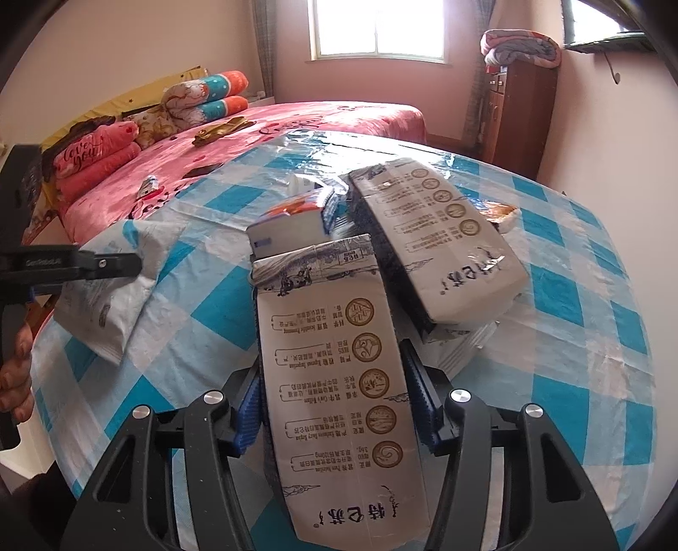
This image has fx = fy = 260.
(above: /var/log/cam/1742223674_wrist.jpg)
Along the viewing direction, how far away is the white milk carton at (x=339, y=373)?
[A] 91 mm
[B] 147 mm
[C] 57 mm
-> [A] 91 mm
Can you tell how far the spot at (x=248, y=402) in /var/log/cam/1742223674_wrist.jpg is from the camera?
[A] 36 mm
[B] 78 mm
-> [B] 78 mm
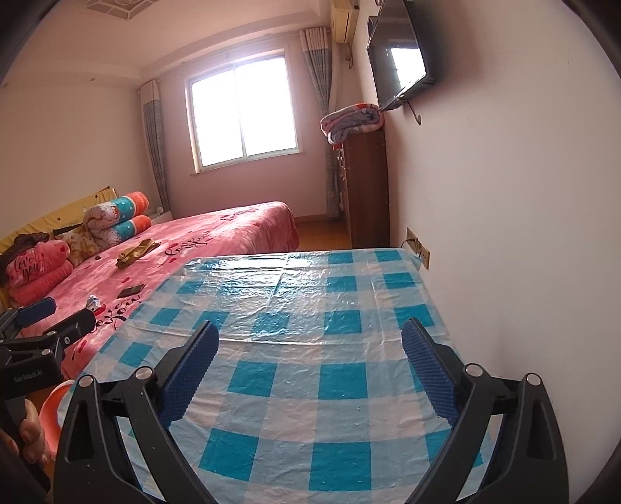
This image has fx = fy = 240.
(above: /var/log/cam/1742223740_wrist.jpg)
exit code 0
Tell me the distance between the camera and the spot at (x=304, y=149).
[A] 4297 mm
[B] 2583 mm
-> [B] 2583 mm
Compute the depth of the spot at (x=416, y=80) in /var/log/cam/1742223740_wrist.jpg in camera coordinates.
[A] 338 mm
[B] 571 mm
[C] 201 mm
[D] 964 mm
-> [B] 571 mm
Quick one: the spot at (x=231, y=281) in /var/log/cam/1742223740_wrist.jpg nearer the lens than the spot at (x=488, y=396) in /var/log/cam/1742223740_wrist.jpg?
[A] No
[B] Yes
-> [A] No
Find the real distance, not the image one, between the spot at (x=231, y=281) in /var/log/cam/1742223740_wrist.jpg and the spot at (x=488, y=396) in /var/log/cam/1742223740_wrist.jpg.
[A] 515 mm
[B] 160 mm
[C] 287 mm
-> [A] 515 mm
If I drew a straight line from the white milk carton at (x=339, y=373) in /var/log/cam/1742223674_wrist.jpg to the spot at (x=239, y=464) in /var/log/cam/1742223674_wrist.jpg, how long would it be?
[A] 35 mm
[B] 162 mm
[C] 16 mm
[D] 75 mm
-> [D] 75 mm
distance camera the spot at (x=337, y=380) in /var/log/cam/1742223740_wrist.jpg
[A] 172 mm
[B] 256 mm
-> [B] 256 mm
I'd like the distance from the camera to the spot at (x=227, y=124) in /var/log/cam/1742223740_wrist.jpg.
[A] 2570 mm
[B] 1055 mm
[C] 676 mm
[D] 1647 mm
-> [A] 2570 mm
